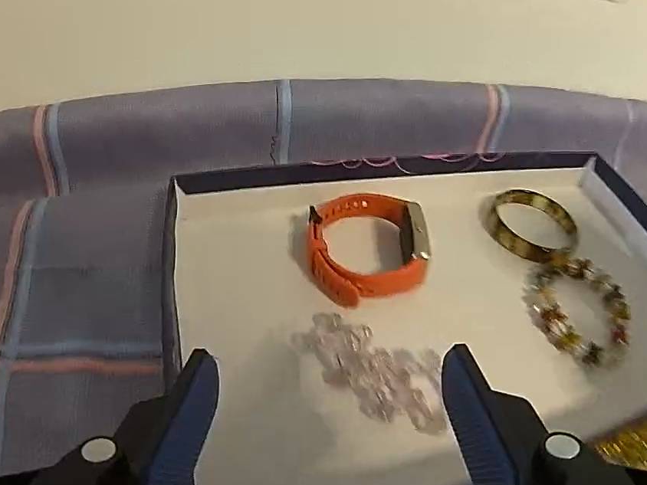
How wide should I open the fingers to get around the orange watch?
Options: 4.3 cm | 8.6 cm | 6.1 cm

6.1 cm

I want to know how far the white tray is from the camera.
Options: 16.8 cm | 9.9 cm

16.8 cm

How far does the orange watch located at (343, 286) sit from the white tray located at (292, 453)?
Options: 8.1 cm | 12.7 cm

8.1 cm

